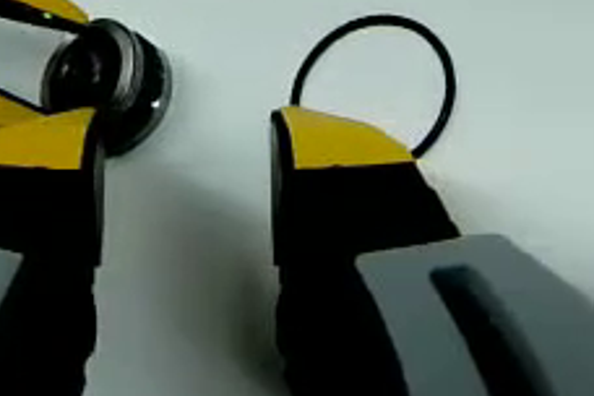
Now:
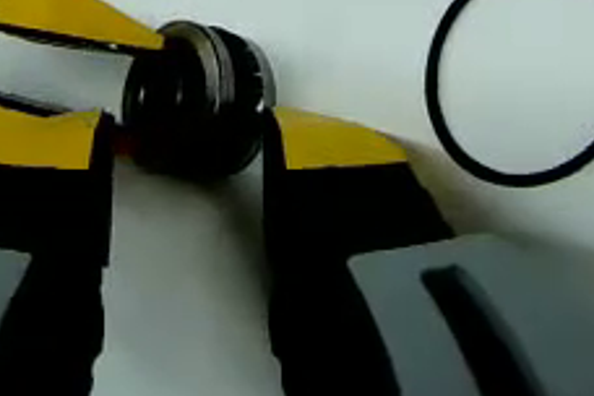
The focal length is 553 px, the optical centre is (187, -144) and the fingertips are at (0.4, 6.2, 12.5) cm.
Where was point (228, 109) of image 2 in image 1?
[137, 93]
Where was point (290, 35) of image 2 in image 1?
[189, 52]
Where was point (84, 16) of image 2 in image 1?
out of view
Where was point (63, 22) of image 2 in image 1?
out of view
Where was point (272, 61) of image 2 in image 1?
[174, 68]
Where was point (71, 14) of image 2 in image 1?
out of view
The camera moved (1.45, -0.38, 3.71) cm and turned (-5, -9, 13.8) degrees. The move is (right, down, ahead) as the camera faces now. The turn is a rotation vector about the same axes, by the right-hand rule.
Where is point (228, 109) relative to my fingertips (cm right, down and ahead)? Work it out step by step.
Match in image 1: (137, 93)
Lens distortion: significant, but it mostly cancels in the depth
Without the rotation = (137, 93) rotated by (5, 9, -13.8) degrees = (274, 34)
Shift in y = 34 - 109 = -75 px
Pixels from centre = 34 - (-144) = 178 px
Depth = (focal length * move down - pixels from centre * move ahead) / shift = (553 * (-0.38) - 178 * 3.71) / (-75) = (-210.14 - 660.38) / (-75) = -870.52 / (-75) = 11.6 cm
Right of the camera ≈ 0.9 cm
Down from the camera ≈ 5.8 cm
From the fingertips = (right, down, depth) - fingertips = (0.9, 5.8, 11.6) - (0.4, 6.2, 12.5) = (0.5, -0.4, -0.9) cm
Between the fingers? yes
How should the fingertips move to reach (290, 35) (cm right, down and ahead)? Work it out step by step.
Match in image 1: (189, 52)
Lens distortion: small
Without the rotation = (189, 52) rotated by (5, 9, -13.8) degrees = (316, -14)
Shift in y = -14 - 35 = -49 px
Pixels from centre = -14 - (-144) = 130 px
Depth = (focal length * move down - pixels from centre * move ahead) / shift = (553 * (-0.38) - 130 * 3.71) / (-49) = (-210.14 - 482.3) / (-49) = -692.44 / (-49) = 14.1 cm
Right of the camera ≈ 2.8 cm
Down from the camera ≈ 4.8 cm
From the fingertips = (right, down, depth) - fingertips = (2.8, 4.8, 14.1) - (0.4, 6.2, 12.5) = (2.4, -1.4, 1.6) cm
Between the fingers? no
